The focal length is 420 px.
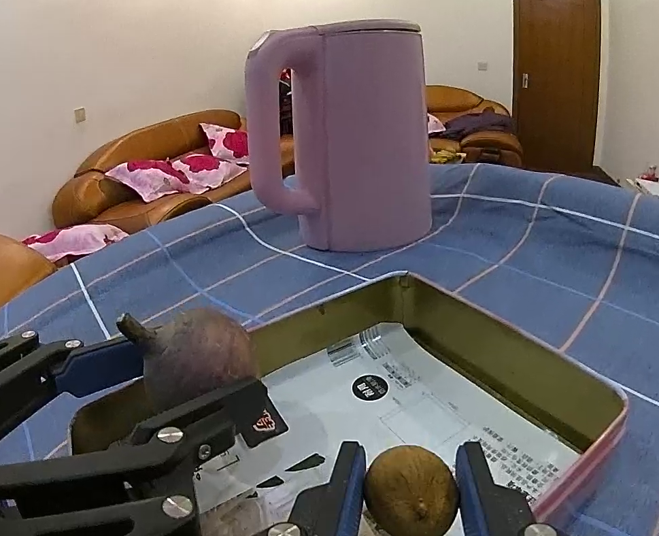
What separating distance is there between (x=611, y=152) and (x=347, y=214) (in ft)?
12.824

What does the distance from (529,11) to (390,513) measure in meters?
4.432

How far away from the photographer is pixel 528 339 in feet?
0.542

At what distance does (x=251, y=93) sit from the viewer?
0.311 m

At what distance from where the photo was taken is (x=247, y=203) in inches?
18.93

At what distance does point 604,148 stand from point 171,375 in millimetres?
4378

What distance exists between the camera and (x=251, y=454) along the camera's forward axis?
0.602ft

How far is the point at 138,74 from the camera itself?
2687mm

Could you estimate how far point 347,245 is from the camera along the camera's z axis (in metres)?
0.386

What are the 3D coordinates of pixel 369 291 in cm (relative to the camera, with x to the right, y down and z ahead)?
(2.2, 1.3, 23.0)

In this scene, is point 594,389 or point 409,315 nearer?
point 594,389

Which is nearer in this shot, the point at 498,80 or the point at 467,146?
the point at 467,146

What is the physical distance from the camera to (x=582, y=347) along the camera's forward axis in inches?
8.67

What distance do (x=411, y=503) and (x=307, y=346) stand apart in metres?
0.136

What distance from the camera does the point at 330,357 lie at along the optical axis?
0.756ft

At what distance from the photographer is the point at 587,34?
3053 millimetres

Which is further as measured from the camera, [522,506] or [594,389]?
[594,389]

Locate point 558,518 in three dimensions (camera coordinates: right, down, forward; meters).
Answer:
(0.075, 0.083, 0.106)

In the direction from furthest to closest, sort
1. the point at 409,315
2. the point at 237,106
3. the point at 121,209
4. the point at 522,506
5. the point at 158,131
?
the point at 237,106, the point at 158,131, the point at 121,209, the point at 409,315, the point at 522,506

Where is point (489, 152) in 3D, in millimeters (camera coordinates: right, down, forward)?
(1177, -926, 2971)

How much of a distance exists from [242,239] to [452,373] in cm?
28.0

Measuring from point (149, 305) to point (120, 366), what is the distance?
0.648ft

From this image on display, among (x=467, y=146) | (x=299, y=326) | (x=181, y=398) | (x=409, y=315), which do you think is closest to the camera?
(x=181, y=398)
